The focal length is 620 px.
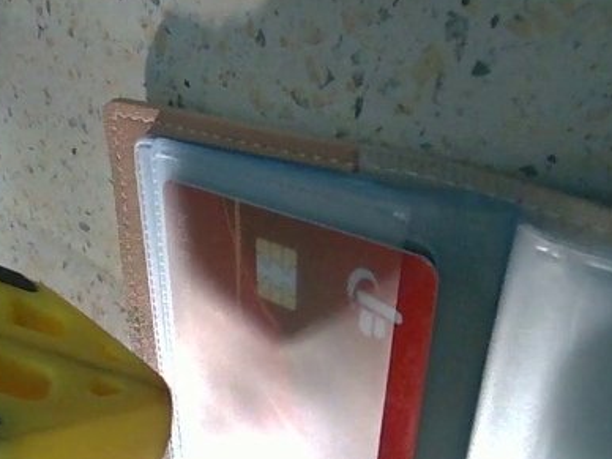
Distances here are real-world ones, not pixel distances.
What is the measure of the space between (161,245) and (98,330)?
0.021 m

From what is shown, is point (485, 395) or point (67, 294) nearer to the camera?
point (485, 395)

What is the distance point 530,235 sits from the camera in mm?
83

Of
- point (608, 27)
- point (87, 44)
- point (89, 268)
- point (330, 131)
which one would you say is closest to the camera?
point (608, 27)

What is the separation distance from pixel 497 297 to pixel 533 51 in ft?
0.103

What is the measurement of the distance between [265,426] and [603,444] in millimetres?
61

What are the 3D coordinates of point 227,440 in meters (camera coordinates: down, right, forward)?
(0.046, -0.017, 0.130)

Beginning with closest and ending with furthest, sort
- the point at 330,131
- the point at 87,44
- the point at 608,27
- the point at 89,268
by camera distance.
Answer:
1. the point at 608,27
2. the point at 330,131
3. the point at 87,44
4. the point at 89,268

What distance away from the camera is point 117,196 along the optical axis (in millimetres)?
142

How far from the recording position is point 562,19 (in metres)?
0.076

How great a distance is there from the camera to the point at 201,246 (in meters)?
0.115

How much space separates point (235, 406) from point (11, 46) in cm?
10.2

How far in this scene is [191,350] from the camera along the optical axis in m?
0.128

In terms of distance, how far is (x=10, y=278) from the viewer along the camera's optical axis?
116mm

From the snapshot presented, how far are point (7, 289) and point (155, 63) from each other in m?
0.051

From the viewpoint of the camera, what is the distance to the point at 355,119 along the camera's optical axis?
3.80 inches

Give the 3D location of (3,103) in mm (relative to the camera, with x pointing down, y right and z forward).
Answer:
(-33, -80, 160)

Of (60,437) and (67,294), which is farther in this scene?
(67,294)

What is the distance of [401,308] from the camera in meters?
0.092

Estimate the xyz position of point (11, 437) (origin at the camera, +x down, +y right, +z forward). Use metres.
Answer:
(0.028, -0.040, 0.079)

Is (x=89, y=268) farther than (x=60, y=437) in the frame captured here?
Yes

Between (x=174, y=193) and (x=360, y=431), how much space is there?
5.5 cm

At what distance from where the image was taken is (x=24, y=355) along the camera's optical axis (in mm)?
96
